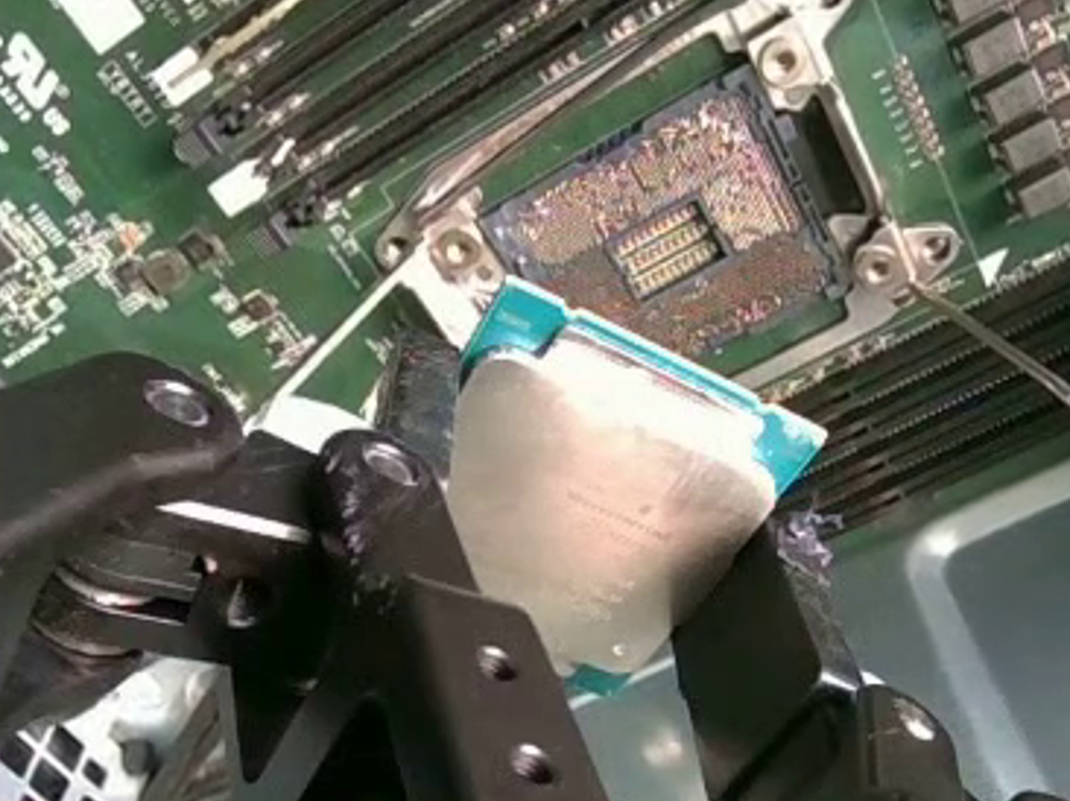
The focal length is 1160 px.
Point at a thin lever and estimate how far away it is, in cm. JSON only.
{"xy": [1059, 390], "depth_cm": 24.9}
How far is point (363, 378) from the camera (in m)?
0.253
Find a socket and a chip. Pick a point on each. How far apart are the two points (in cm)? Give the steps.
Socket: at (670, 217), depth: about 22.9 cm
Chip: at (612, 480), depth: about 13.7 cm
Difference in the image plane: about 6.1 cm
Depth difference = 22.9 - 13.7 = 9.2 cm
Distance = sqrt(difference in the image plane^2 + depth difference^2) = sqrt(6.1^2 + 9.2^2) = 11.0 cm
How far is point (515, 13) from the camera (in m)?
0.208
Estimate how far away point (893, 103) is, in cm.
21.8
